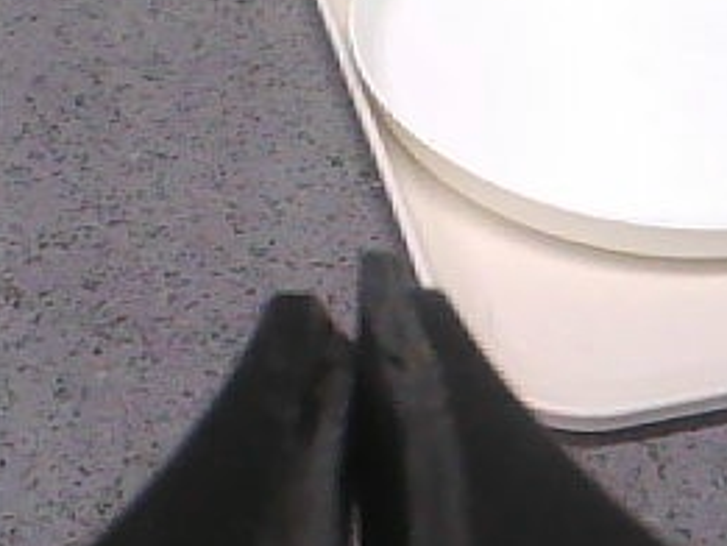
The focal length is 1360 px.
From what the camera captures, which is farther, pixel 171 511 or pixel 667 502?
pixel 667 502

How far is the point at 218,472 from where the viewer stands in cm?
9.1

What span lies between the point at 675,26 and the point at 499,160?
92mm

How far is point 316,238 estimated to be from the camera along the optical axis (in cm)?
37.4

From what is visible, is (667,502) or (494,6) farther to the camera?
(494,6)

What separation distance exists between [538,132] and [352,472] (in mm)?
298

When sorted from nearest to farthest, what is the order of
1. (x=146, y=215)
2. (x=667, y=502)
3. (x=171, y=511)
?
(x=171, y=511) < (x=667, y=502) < (x=146, y=215)

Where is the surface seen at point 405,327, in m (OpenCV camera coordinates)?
(0.003, 0.004, 0.113)

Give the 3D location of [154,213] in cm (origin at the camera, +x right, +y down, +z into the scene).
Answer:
(-5.8, -1.7, 38.1)

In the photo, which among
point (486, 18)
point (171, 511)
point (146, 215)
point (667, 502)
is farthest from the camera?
point (486, 18)

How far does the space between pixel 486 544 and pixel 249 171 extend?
0.32 metres

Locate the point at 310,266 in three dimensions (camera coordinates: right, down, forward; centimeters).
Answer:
(-1.4, -0.2, 36.7)

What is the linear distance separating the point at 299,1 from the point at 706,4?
5.37 inches

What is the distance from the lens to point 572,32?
1.437 ft

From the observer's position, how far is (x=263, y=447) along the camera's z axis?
9.5 centimetres

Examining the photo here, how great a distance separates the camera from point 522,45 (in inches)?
17.04

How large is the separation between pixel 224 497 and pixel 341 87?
34.1 cm

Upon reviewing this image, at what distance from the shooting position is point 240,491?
3.48 inches

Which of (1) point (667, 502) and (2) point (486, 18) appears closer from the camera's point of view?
(1) point (667, 502)

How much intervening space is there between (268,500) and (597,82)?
1.142ft

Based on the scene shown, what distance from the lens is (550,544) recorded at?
0.266ft

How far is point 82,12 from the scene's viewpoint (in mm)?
450

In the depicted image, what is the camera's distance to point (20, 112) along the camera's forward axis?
16.23 inches
